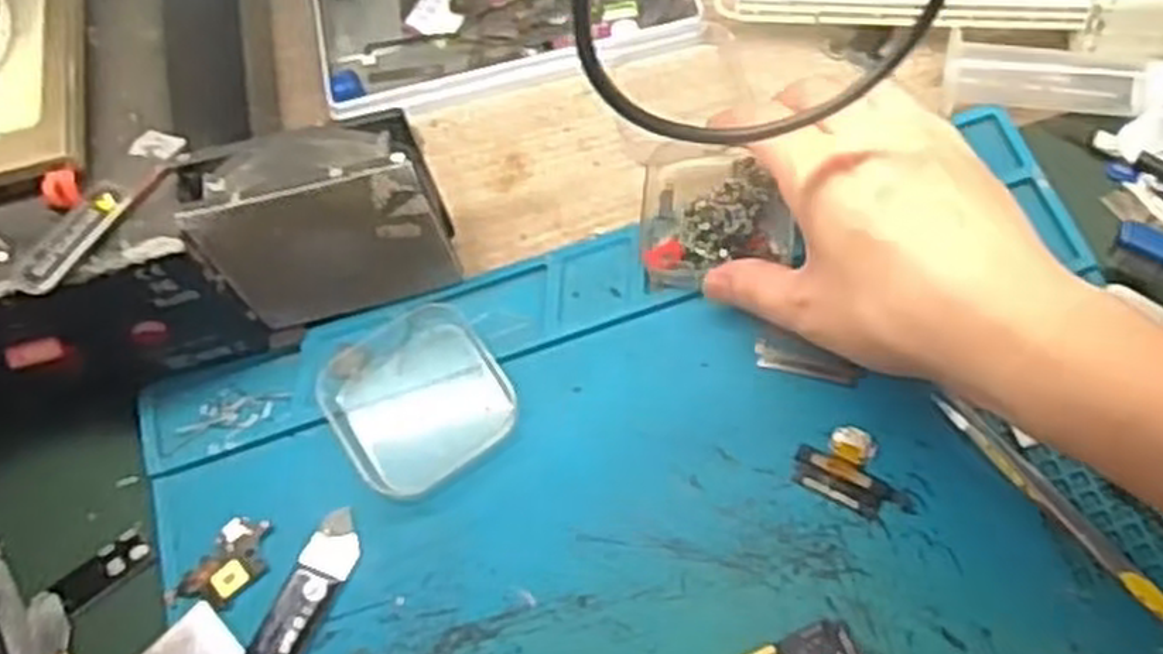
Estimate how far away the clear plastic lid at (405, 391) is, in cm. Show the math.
Endpoints: (344, 451), (494, 356)
Real span ~ 6.9 cm
Span in the image = sqrt((494 - 344)**2 + (451 - 356)**2) = 178 px
Focal length ~ 1040 px
Depth = focal length * real span / span in the image = 1040 * 6.9 / 178 = 40.3 cm
